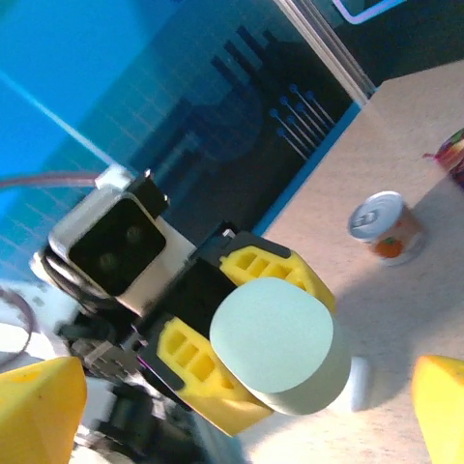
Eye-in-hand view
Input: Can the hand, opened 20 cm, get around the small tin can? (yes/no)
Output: yes
